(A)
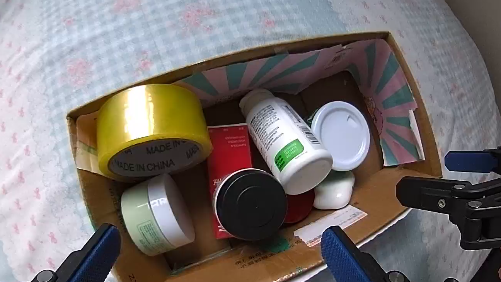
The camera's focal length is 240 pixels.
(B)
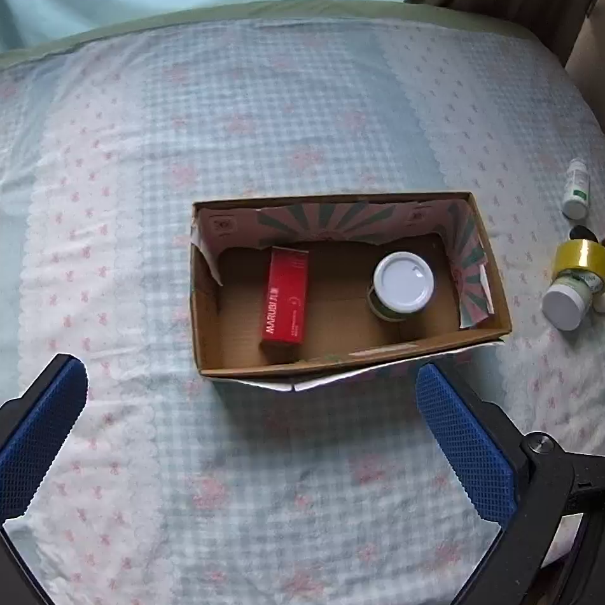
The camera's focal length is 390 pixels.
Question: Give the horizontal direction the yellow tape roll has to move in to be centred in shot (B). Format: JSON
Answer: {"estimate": "left"}

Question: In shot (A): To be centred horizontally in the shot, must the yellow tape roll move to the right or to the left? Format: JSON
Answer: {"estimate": "right"}

